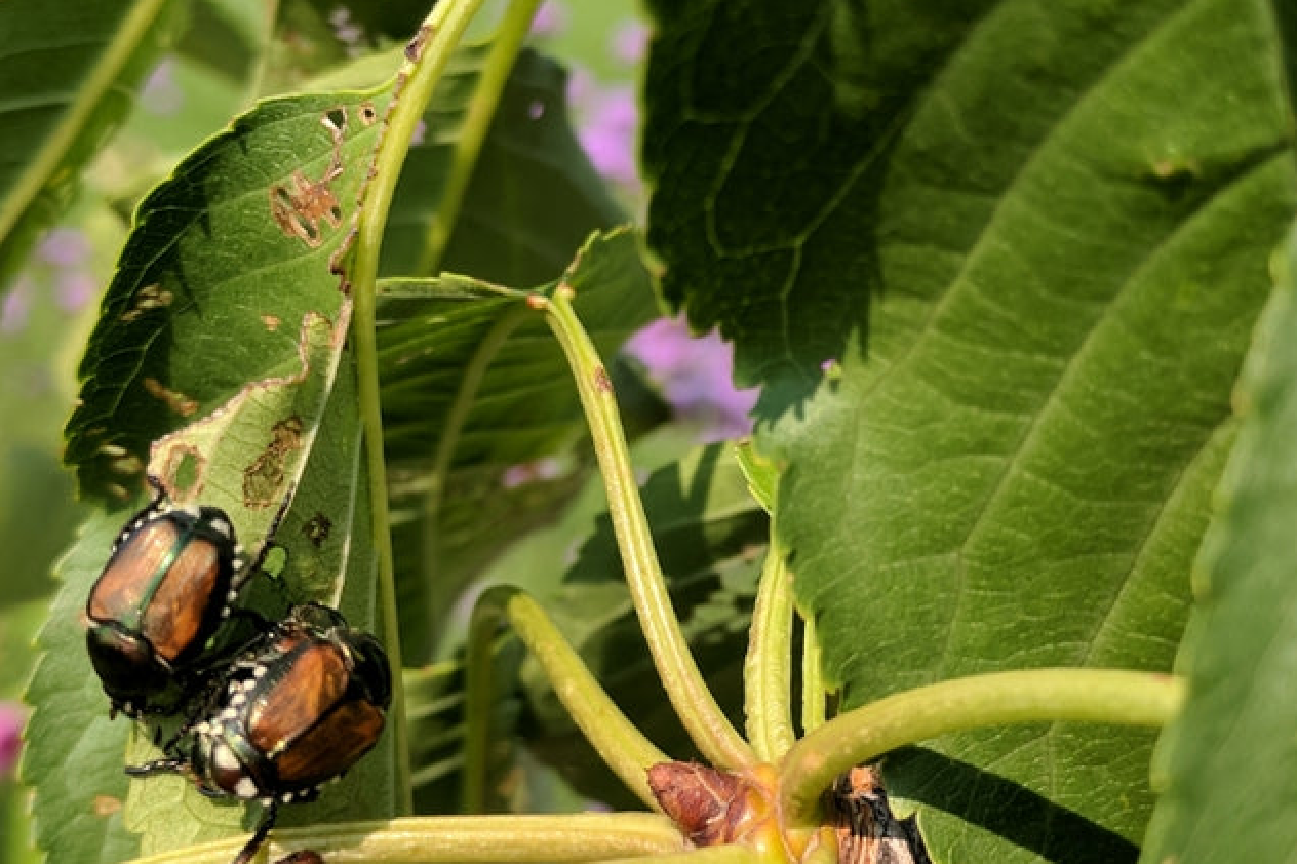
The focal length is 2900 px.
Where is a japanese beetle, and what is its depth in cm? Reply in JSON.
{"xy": [284, 717], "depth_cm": 12.6}
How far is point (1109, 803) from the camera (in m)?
0.122
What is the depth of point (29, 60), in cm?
14.8
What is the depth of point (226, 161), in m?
0.131
